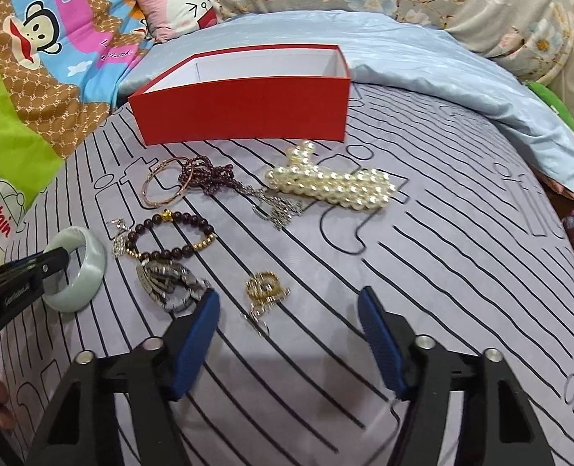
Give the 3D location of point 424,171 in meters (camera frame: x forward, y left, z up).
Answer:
(0.202, -0.125, 0.055)

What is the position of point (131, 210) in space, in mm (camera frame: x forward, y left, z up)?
(192, 136, 19)

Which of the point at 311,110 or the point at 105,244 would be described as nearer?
the point at 105,244

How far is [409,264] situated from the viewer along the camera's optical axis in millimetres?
149

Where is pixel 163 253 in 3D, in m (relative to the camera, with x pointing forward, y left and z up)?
(0.158, 0.083, -0.014)

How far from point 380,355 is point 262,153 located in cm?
19.2

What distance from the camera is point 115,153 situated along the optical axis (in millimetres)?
253

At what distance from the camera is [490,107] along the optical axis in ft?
0.95

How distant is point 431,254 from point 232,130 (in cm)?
21.0

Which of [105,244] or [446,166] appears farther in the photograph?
[446,166]

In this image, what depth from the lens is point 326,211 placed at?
0.590 ft

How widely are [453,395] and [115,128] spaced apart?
479mm

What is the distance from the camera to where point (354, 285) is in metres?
0.14

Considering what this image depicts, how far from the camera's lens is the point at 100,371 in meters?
0.06

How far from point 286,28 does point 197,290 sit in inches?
30.20

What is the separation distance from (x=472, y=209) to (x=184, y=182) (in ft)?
0.81

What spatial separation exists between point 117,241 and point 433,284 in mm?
232

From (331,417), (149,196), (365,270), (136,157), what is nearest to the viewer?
(331,417)

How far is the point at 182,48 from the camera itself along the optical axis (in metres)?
0.48

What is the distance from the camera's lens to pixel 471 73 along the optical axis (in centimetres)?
38.7

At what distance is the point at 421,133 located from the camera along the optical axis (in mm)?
242

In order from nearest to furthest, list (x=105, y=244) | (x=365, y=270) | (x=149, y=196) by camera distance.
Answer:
1. (x=365, y=270)
2. (x=105, y=244)
3. (x=149, y=196)

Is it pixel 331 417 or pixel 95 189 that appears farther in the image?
pixel 95 189
